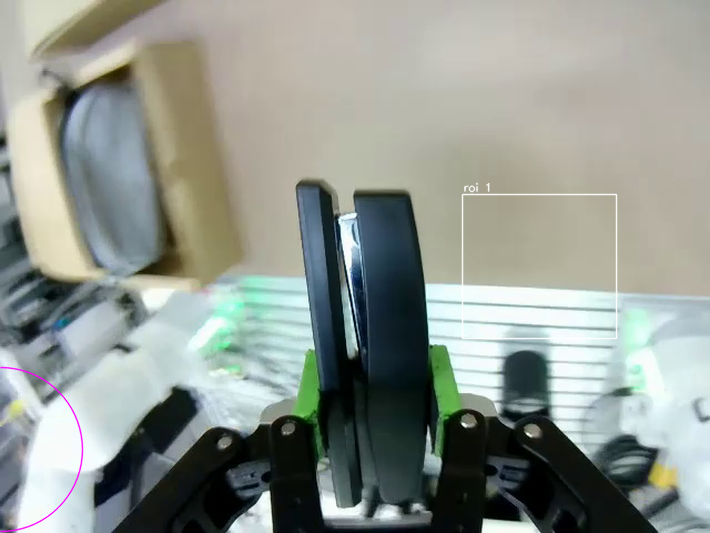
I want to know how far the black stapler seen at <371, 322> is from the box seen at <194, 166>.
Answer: The distance is about 28.7 centimetres.
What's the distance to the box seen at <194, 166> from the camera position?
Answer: It's roughly 33.7 centimetres from the lens.
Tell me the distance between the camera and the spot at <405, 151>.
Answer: 32.1 centimetres, roughly.
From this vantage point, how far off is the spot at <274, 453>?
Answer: It's about 9.5 centimetres away.
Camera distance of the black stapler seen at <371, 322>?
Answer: Depth: 12.1 centimetres.
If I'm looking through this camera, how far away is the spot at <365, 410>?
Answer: I'd estimate 12.8 centimetres.
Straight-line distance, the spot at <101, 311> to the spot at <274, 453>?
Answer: 249.9 centimetres
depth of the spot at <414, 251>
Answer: Approximately 11.8 centimetres.
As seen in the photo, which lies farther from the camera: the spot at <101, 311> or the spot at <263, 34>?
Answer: The spot at <101, 311>, it's more distant.
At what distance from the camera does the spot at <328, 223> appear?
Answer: Somewhere near 11.6 centimetres.
